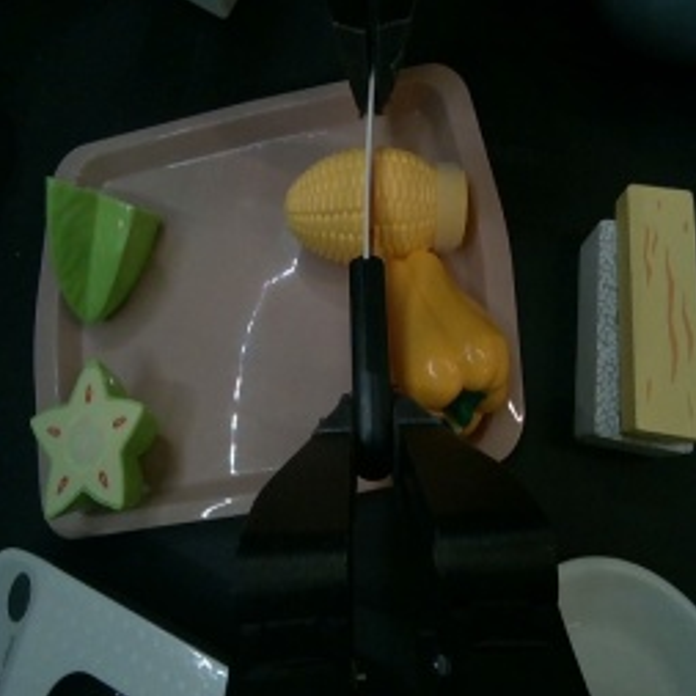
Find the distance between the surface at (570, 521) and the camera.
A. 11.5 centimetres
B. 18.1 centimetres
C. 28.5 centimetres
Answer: B
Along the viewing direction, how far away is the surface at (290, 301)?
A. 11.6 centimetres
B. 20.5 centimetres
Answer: B
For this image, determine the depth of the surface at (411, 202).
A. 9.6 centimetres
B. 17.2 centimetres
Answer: B
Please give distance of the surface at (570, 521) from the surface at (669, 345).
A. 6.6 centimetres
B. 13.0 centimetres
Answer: A
